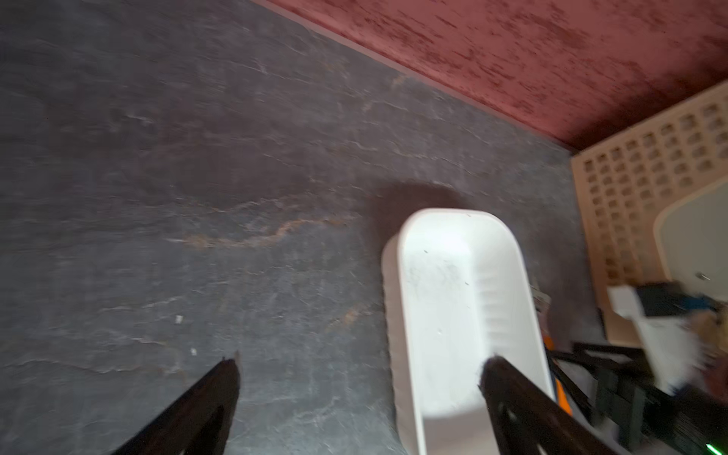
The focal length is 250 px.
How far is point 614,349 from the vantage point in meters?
0.310

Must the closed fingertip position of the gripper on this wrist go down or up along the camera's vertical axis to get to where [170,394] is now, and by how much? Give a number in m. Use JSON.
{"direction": "down", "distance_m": 0.078}

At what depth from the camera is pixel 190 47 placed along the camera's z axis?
287mm

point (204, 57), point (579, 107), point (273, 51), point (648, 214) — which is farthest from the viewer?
point (579, 107)

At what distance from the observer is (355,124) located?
13.47 inches

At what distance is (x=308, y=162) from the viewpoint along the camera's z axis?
0.995ft

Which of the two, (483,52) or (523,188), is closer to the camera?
(483,52)

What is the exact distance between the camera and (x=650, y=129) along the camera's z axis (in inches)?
15.56

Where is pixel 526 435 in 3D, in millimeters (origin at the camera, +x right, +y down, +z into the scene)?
(49, 58, 74)

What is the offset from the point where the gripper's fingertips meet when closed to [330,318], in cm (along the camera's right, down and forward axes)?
(-3.1, 4.0, 17.1)

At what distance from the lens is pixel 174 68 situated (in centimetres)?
27.5

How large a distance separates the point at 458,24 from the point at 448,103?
98 mm

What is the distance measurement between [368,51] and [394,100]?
0.084 meters

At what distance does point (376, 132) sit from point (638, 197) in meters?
0.425

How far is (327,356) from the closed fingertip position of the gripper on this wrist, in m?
0.179

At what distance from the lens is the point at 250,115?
11.51 inches

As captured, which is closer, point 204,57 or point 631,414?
point 631,414

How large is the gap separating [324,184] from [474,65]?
1.080ft

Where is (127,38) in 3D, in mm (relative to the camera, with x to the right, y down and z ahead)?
(-244, -183, 266)

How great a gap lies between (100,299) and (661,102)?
0.809 meters

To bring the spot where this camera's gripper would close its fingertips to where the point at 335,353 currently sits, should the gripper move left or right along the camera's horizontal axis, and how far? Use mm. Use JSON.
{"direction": "left", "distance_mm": 25}

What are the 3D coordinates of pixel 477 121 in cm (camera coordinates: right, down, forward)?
(19.9, -16.7, 43.5)

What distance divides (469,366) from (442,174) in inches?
9.41

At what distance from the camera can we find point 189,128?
0.868 ft

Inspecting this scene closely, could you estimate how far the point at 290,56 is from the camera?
0.333 meters

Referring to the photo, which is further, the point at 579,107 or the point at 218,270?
the point at 579,107

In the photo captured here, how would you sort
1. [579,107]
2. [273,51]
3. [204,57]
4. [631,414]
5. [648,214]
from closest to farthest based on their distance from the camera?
1. [631,414]
2. [204,57]
3. [273,51]
4. [648,214]
5. [579,107]
